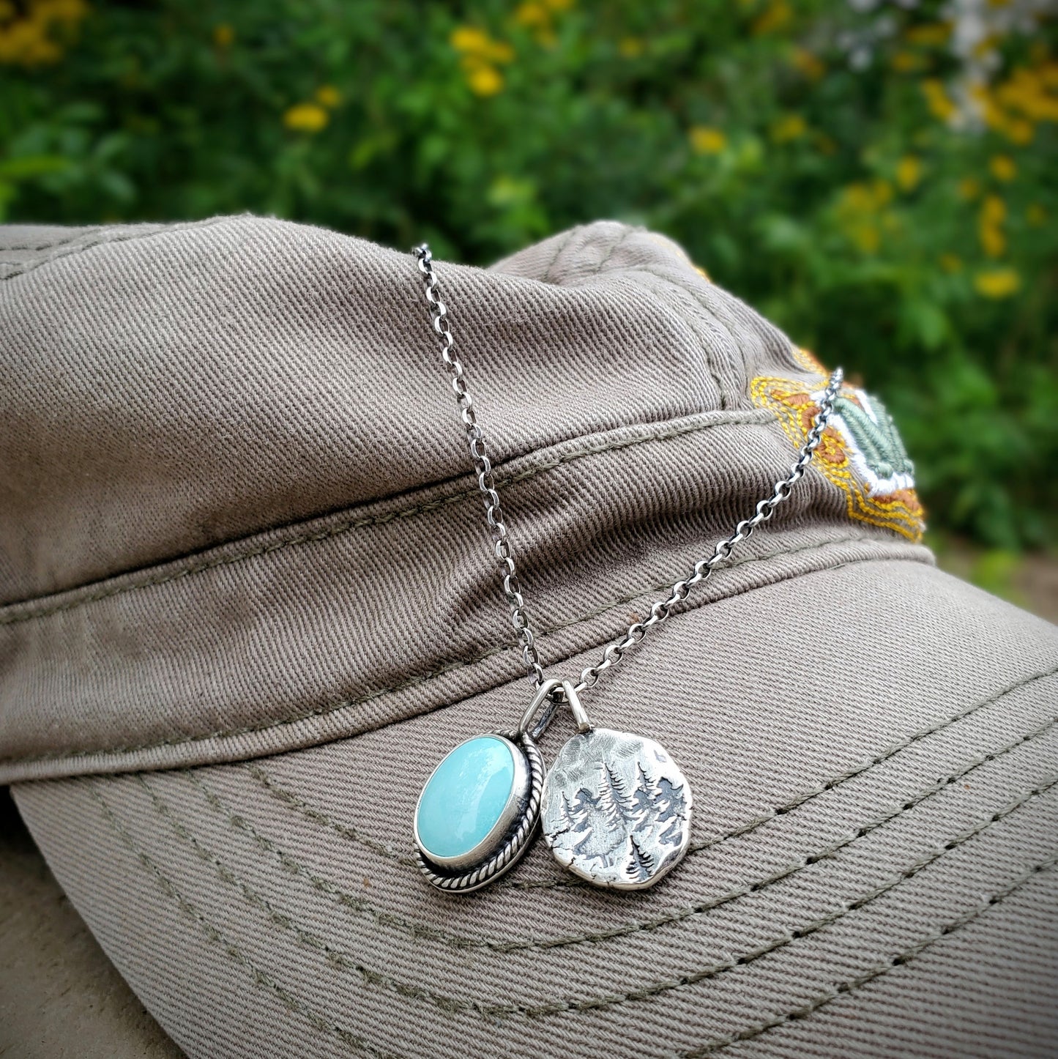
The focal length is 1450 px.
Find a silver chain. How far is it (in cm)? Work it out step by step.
Pixel: (502, 529)
Edges: (467, 439), (715, 567)
Span in pixels = sqrt((715 - 467)**2 + (567 - 439)**2) = 279 px
Actual span ~ 4.0 cm
Distance from the camera = focal length * actual span / span in pixels = 1450 * 4.0 / 279 = 20.8 cm
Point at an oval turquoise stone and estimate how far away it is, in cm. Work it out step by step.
Pixel: (465, 797)
Edges: (429, 855), (501, 740)
Span in pixels = sqrt((501 - 429)**2 + (855 - 740)**2) = 136 px
Actual span ~ 1.8 cm
Distance from the camera = focal length * actual span / span in pixels = 1450 * 1.8 / 136 = 19.2 cm
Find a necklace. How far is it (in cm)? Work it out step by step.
Pixel: (598, 767)
Edges: (429, 248), (556, 857)
Span in pixels = sqrt((556 - 429)**2 + (857 - 248)**2) = 622 px
Actual span ~ 8.2 cm
Distance from the camera = focal length * actual span / span in pixels = 1450 * 8.2 / 622 = 19.1 cm
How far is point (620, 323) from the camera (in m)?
0.218
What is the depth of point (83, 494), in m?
0.219
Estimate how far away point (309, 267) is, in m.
0.211
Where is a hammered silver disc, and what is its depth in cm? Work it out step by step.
Pixel: (616, 809)
Edges: (580, 733), (650, 883)
Span in pixels = sqrt((650 - 580)**2 + (883 - 733)**2) = 166 px
Actual span ~ 2.2 cm
Distance from the camera = focal length * actual span / span in pixels = 1450 * 2.2 / 166 = 19.2 cm
